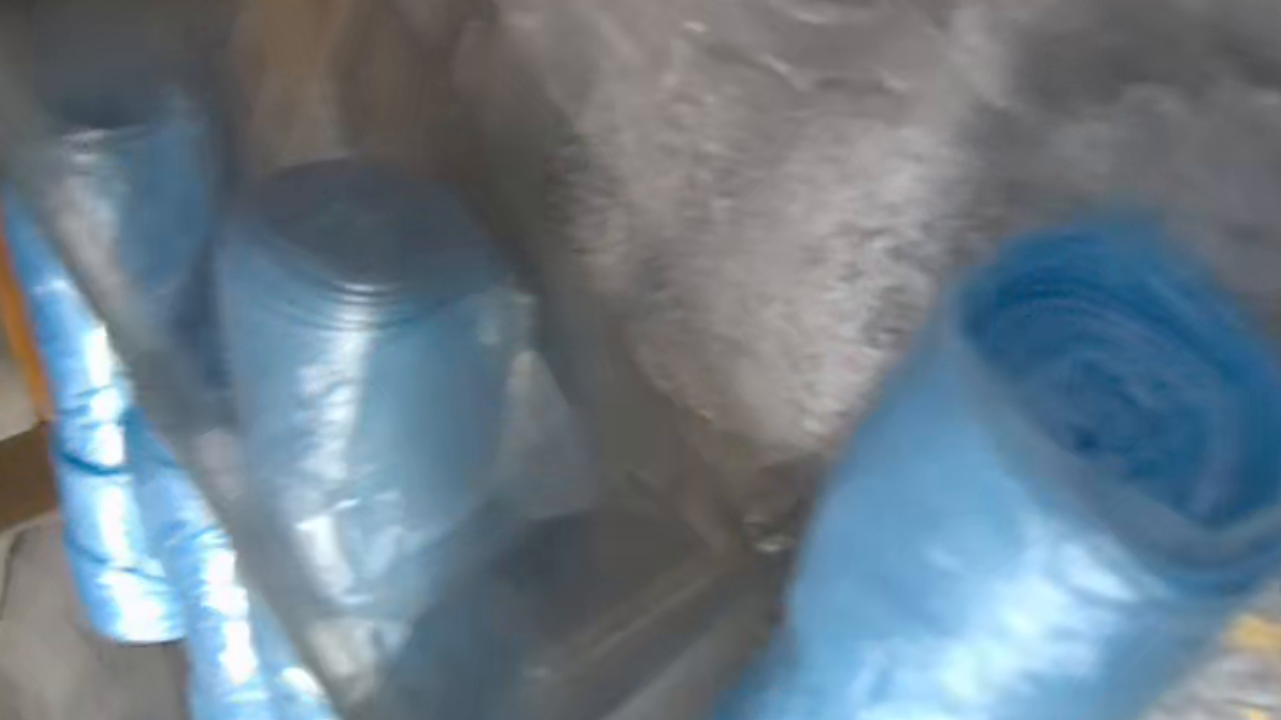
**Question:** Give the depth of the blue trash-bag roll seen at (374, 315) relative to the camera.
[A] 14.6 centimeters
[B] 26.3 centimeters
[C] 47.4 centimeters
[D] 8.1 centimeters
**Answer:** A

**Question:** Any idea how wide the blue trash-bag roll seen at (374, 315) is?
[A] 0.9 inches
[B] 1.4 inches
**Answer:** B

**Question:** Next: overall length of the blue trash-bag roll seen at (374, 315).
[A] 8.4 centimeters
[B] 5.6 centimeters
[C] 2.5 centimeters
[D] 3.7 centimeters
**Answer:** B

